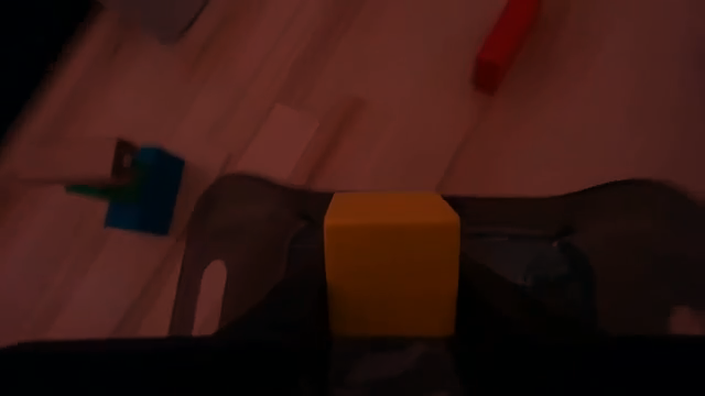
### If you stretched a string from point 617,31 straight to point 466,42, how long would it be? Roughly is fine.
about 87 mm

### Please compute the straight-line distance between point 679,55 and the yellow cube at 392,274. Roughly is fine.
about 234 mm

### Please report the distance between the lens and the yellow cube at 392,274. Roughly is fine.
about 84 mm

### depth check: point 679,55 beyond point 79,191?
no

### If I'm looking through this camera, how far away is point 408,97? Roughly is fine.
about 239 mm

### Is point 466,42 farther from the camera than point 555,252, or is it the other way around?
point 466,42

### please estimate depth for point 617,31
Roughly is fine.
about 213 mm

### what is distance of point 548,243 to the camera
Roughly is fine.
about 193 mm

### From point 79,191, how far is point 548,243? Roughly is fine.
about 300 mm

